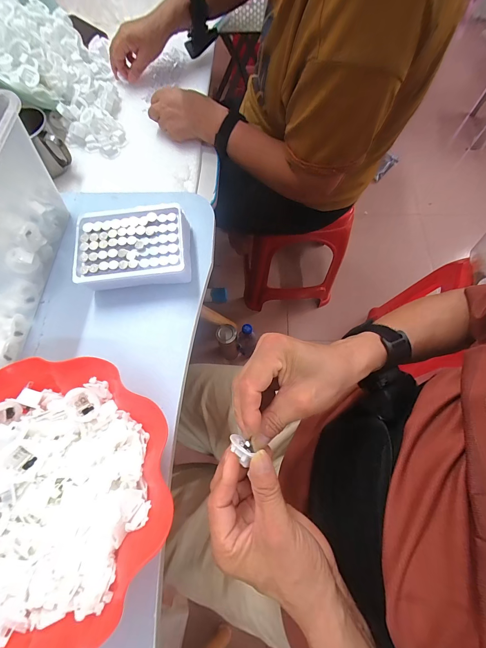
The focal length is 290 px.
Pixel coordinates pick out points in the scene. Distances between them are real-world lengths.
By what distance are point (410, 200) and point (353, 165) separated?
118.0 centimetres

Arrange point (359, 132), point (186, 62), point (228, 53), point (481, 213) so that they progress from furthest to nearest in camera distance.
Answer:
point (481, 213), point (228, 53), point (186, 62), point (359, 132)

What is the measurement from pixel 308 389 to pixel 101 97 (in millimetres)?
650

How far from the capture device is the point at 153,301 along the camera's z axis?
0.366 meters

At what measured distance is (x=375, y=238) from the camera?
1.300 meters

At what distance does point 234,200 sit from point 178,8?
32.9cm

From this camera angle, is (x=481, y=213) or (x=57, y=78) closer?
(x=57, y=78)

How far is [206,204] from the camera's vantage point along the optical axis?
414 mm

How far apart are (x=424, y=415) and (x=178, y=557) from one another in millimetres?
352

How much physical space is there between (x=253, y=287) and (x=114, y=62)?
2.139 ft

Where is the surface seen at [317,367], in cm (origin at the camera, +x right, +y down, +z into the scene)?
(6.4, 3.7, 24.5)

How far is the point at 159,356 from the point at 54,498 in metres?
0.161

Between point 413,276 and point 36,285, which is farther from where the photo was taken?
point 413,276

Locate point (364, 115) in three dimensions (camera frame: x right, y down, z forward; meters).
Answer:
(0.159, -0.272, 0.376)

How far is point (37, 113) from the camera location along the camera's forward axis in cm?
46.1

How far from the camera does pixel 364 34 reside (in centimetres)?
33.2

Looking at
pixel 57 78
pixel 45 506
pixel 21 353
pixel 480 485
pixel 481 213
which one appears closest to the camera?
pixel 480 485

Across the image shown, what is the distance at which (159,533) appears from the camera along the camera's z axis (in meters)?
0.225

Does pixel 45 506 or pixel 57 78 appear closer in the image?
pixel 45 506

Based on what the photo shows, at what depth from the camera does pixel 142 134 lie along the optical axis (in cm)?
53.4

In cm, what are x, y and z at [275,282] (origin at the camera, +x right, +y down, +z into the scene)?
(13.7, -17.8, 123.4)

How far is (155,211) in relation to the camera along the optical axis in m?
0.362

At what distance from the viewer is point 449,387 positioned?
265 millimetres
